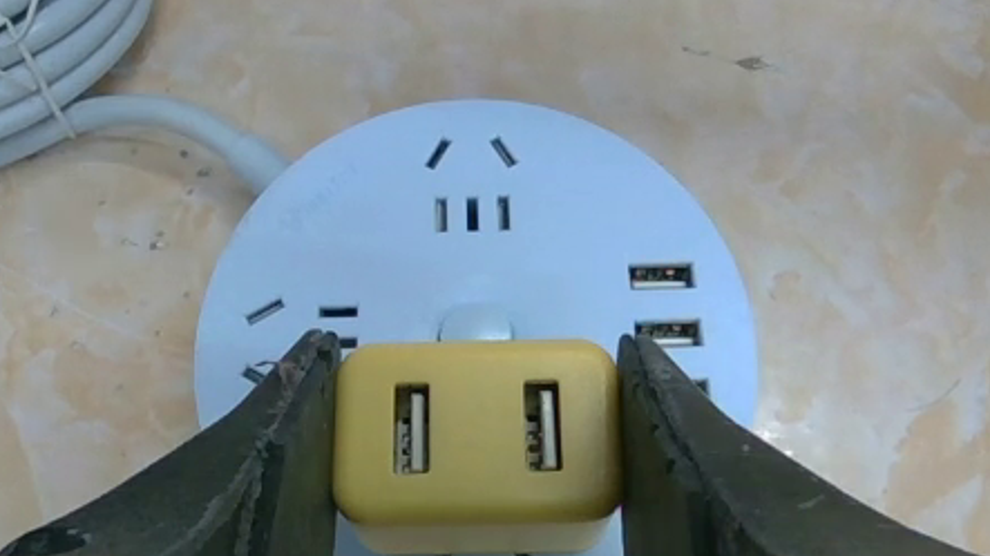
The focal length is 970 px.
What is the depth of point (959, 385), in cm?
21.5
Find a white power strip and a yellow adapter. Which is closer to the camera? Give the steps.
White power strip: pixel (463, 224), depth ~ 19.5 cm
Yellow adapter: pixel (477, 420), depth ~ 13.1 cm
Compare the depths: 13.1 < 19.5
Closer to the camera: yellow adapter
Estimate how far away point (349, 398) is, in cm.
13.3
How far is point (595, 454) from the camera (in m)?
0.13
